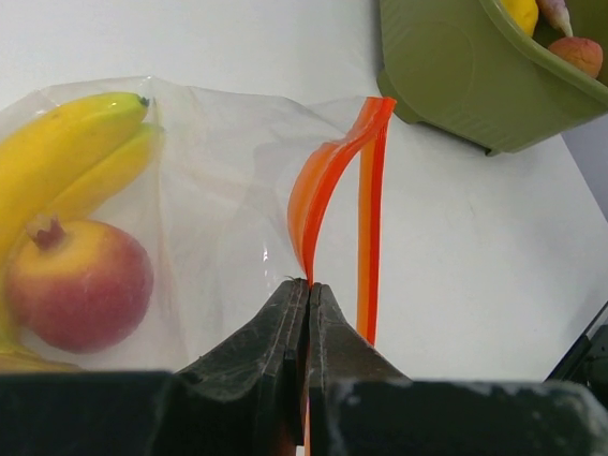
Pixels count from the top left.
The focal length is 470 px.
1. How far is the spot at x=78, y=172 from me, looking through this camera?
about 28.5 centimetres
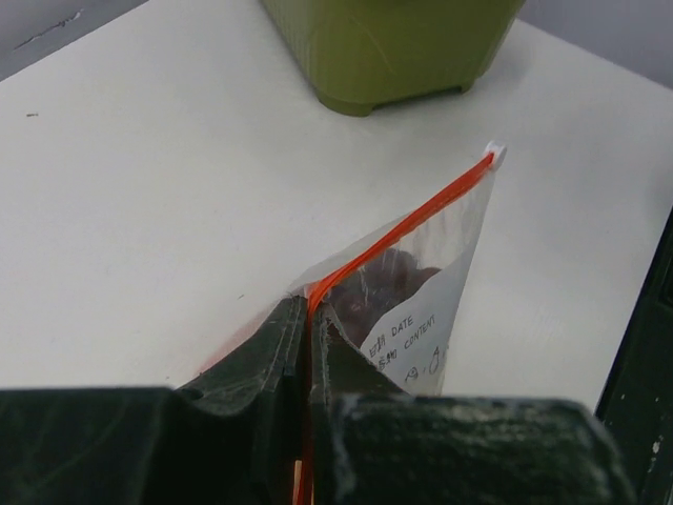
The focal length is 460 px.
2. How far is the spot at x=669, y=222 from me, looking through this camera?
about 51.1 centimetres
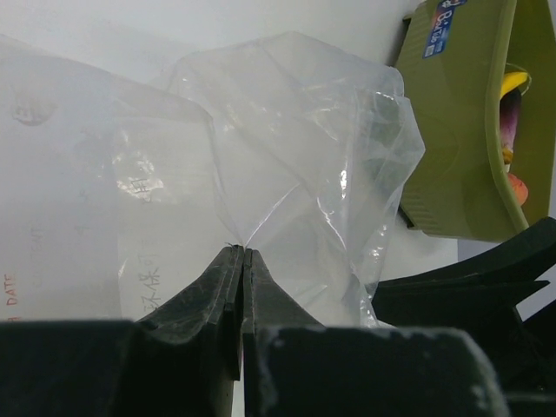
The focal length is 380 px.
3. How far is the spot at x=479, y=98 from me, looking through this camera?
about 40.5 centimetres
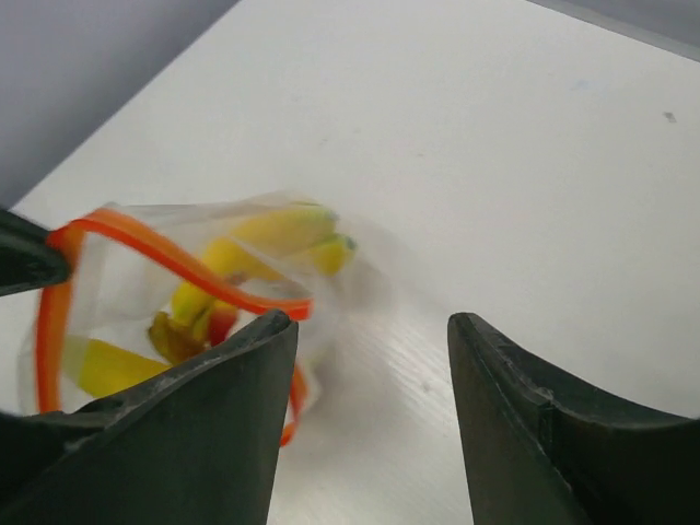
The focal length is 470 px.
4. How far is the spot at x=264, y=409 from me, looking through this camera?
about 11.3 centimetres
